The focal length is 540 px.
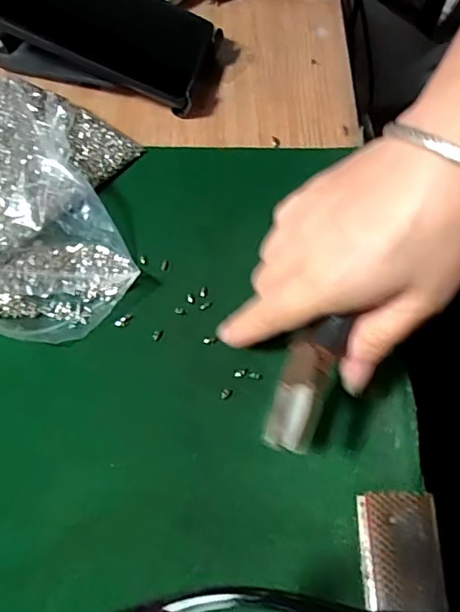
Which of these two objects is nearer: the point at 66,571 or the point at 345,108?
the point at 66,571

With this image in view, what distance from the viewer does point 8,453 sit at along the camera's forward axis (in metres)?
0.274

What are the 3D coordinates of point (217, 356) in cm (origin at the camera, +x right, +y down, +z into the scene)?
(-0.7, 2.6, 29.2)

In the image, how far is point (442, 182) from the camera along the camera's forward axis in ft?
0.670

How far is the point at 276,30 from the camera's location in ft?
1.278

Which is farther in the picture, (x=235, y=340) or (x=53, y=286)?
(x=53, y=286)

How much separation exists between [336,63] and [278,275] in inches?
8.49

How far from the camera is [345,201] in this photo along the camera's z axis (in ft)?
0.737

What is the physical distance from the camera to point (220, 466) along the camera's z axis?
277mm

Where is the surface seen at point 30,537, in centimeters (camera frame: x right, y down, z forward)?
(-9.2, 10.5, 26.1)

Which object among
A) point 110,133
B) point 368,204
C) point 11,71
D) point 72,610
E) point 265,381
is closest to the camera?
point 368,204

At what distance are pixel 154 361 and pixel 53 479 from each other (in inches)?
2.90

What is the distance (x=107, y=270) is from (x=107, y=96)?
13.9 cm

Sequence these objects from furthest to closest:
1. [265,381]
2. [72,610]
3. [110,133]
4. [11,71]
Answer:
[11,71], [110,133], [265,381], [72,610]

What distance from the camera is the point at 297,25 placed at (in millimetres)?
393

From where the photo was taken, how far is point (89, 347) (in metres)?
0.290

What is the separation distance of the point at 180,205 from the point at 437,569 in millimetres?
222

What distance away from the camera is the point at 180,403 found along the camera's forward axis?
28.4 centimetres

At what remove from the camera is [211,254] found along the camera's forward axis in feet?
1.035

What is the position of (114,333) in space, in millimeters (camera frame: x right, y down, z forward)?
(-63, 14, 294)

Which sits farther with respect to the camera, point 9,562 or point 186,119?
point 186,119

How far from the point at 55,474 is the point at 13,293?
9.8cm

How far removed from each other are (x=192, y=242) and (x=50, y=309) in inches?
3.51
